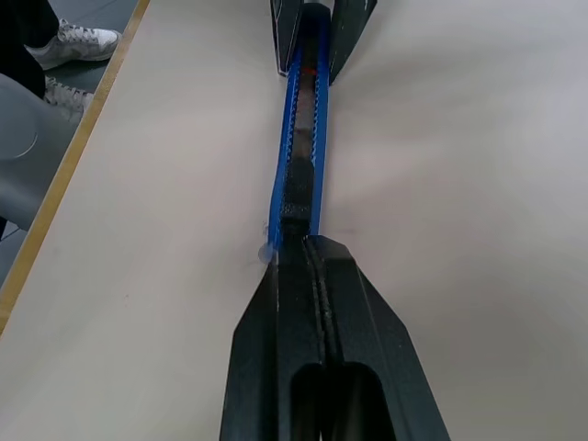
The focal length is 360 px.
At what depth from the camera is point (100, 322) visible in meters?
0.100

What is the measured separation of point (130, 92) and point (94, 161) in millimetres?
31

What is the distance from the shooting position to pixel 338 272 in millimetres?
69

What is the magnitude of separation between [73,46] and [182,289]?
96.1cm

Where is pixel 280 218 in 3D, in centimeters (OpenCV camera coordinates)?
(-0.2, 0.0, 9.8)

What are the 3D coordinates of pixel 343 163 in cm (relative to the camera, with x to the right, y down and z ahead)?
(1.9, -1.9, 12.4)

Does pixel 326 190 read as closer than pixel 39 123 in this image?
Yes

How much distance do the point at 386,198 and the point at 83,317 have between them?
0.321 ft

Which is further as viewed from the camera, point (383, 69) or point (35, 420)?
point (383, 69)

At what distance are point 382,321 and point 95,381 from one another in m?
0.078

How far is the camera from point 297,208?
0.328ft

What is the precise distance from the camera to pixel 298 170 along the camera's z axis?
0.107m

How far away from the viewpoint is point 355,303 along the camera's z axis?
0.212ft

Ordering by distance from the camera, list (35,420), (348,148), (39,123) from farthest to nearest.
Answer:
(39,123) > (348,148) > (35,420)

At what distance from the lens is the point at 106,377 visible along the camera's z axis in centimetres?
9.5

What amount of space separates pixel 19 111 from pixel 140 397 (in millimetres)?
272

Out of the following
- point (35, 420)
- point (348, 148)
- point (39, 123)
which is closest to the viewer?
point (35, 420)

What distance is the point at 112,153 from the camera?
0.404 feet

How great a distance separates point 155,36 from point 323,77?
0.074 metres

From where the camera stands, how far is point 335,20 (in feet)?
0.409

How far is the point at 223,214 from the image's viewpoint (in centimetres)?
11.2

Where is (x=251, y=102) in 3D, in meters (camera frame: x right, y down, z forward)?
(-0.013, -0.042, 0.129)
